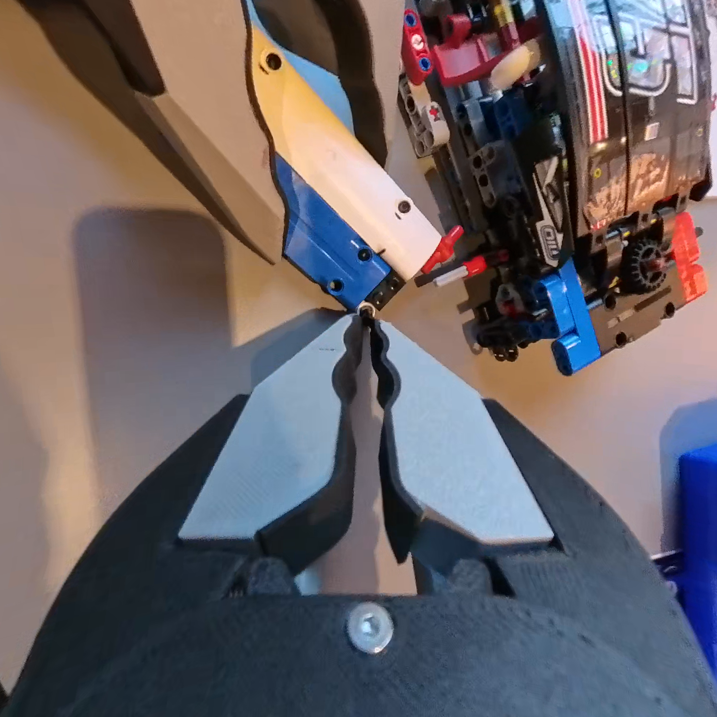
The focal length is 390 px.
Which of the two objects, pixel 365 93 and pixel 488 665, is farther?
pixel 365 93

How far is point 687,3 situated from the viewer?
12.8 centimetres

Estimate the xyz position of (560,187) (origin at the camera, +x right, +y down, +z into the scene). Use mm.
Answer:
(65, -55, 123)

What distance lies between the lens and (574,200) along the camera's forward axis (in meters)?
0.127

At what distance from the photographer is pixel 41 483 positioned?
0.428ft

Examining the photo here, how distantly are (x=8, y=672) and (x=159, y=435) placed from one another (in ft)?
0.284

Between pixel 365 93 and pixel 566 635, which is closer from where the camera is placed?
pixel 566 635

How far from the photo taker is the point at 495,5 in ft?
0.505

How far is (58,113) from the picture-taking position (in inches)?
5.11

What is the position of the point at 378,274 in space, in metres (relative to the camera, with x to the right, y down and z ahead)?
(0.008, -0.033, 0.152)

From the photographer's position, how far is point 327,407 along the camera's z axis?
93mm

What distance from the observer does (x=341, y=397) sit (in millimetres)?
106

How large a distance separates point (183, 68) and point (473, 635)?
0.391 feet

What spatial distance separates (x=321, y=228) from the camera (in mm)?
144

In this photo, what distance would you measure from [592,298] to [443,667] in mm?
147

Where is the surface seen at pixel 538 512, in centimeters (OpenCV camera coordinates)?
(3.2, 2.7, 6.8)

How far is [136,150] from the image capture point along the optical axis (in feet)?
0.451

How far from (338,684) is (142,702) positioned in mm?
22

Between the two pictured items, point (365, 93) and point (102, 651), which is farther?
point (365, 93)

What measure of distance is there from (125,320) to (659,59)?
0.199 metres

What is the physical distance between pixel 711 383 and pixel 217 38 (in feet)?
1.051
